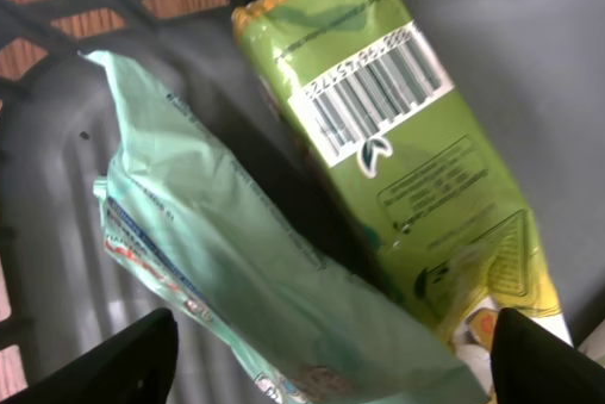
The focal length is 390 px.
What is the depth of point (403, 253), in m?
0.094
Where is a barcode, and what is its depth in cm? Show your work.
Location: (362, 98)
Edges: (308, 132), (433, 54)
Apparent size = sqrt((433 - 308)^2 + (132 - 54)^2) = 147 px
Actual size ≈ 3.5 cm
Distance = focal length * actual size / apparent size = 390 * 3.5 / 147 = 9.3 cm
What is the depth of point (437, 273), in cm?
9.6
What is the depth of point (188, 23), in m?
0.134
